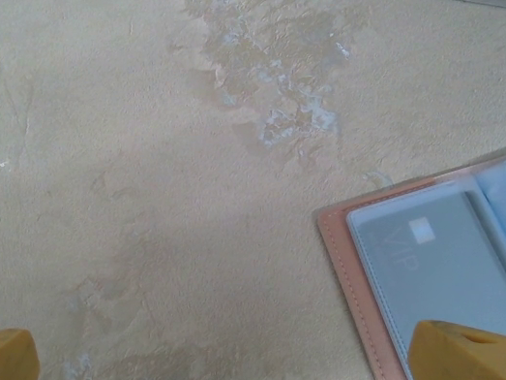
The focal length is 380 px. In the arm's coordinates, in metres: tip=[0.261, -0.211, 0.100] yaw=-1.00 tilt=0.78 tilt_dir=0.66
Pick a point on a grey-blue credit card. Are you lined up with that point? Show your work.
Grey-blue credit card: pixel (451, 264)
Going straight down, the gripper lands at: (234, 335)
Offset right in the picture ≈ 0.096 m
Offset up in the picture ≈ 0.030 m
Picture right, in the arm's axes = (cos(yaw), sin(yaw)) = (cos(-1.00), sin(-1.00)) = (0.540, -0.841)
Picture up, in the arm's axes = (-sin(yaw), cos(yaw)) = (0.841, 0.540)
Move = offset right × picture right + offset up × picture up = 0.096 × (0.540, -0.841) + 0.030 × (0.841, 0.540) = (0.077, -0.065) m
Target = tip + move = (0.261, -0.211) + (0.077, -0.065) = (0.338, -0.276) m
Length of the move = √(0.077² + (-0.065)²) = 0.101 m
Lined up (within 0.02 m)? 0.101 ≥ 0.02, so no
